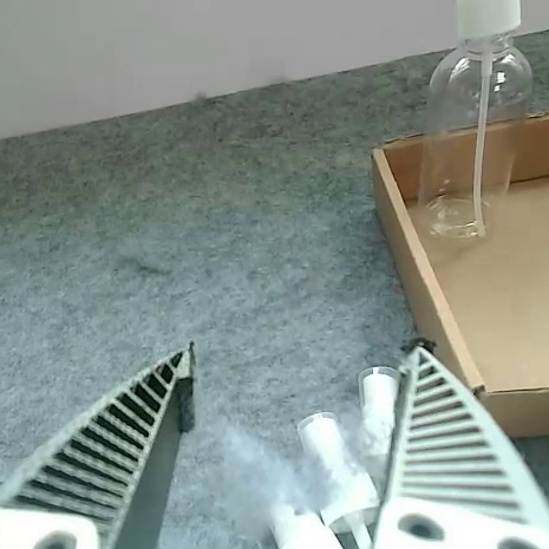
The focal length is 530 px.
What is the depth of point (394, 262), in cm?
27.8
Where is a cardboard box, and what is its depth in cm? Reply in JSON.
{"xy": [498, 301], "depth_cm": 25.3}
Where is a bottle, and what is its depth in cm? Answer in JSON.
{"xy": [481, 85], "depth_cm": 22.6}
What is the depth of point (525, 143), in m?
0.285
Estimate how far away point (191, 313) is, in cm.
28.9
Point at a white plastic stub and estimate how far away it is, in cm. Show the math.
Position in the image: (352, 492)
Endpoints: (319, 413), (352, 513)
Size in pixels = sqrt((352 - 319)**2 + (513 - 413)**2) = 105 px
Actual size ~ 4.1 cm
Depth = focal length * actual size / size in pixels = 530 * 4.1 / 105 = 20.7 cm
